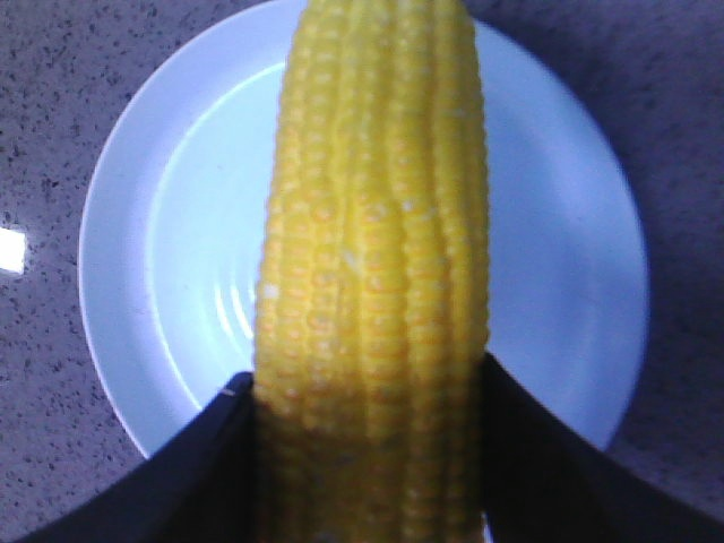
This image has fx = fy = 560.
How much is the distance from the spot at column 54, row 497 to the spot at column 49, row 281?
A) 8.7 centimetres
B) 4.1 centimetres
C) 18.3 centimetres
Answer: A
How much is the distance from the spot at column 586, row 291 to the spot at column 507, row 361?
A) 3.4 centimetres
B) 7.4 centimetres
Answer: A
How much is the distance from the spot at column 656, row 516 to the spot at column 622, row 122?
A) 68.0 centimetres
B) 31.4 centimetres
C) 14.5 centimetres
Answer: C
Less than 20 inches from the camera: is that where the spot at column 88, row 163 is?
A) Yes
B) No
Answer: A
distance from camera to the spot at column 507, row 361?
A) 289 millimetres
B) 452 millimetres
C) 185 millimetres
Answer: C
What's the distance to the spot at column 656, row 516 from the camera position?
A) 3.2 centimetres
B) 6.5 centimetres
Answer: B
